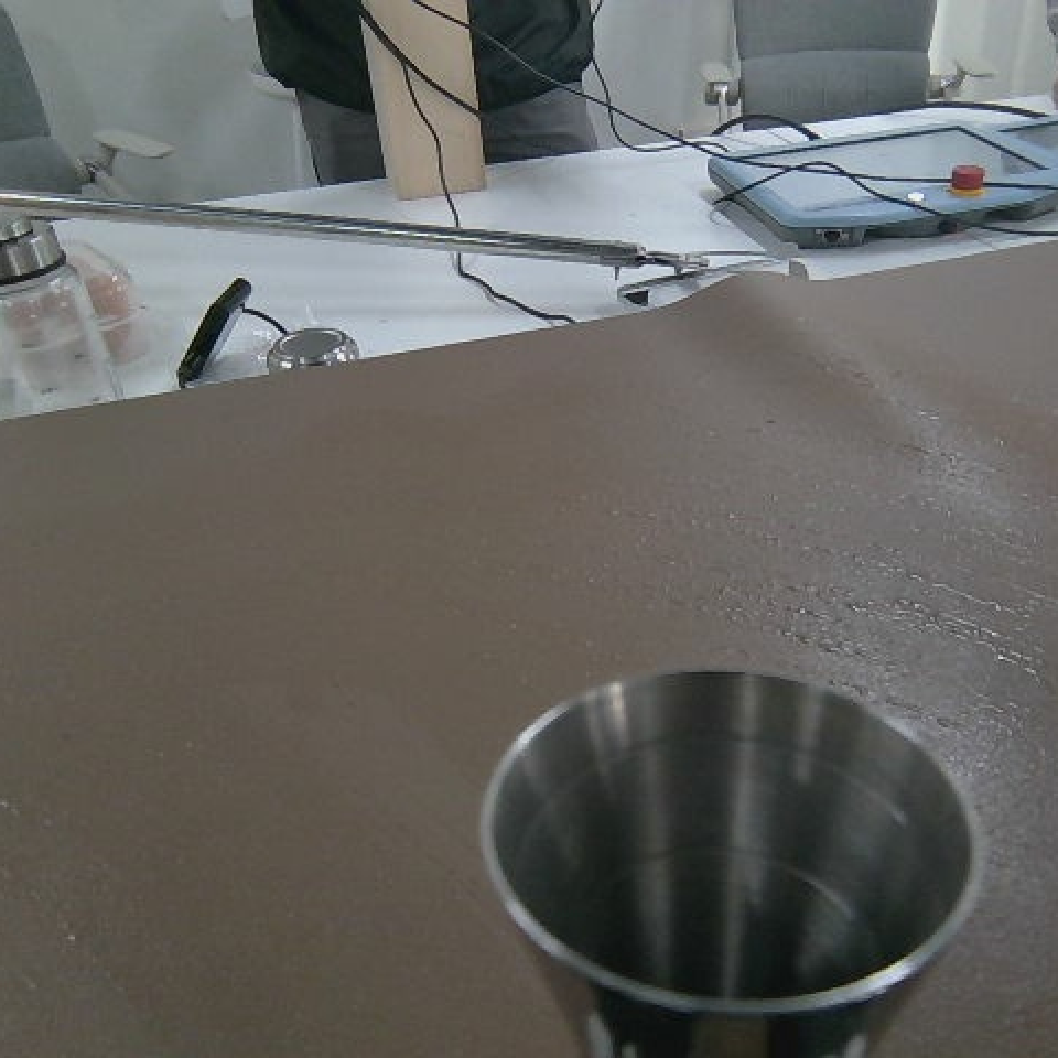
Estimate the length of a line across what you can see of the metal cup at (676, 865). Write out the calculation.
Real span: about 7.2 cm
Edge pixels: (488, 865), (975, 865)
Span in pixels = 975 - 488 = 487 px
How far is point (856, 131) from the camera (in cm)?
117.4
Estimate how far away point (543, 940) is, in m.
0.137
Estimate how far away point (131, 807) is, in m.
0.279
